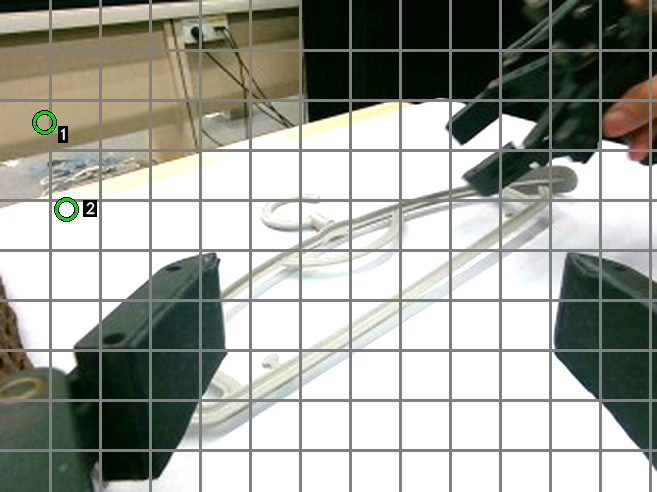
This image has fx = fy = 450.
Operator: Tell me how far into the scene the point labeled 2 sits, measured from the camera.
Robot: 46.2 cm.
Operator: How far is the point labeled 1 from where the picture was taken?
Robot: 147.7 cm.
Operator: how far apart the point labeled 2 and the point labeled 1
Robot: 125.8 cm.
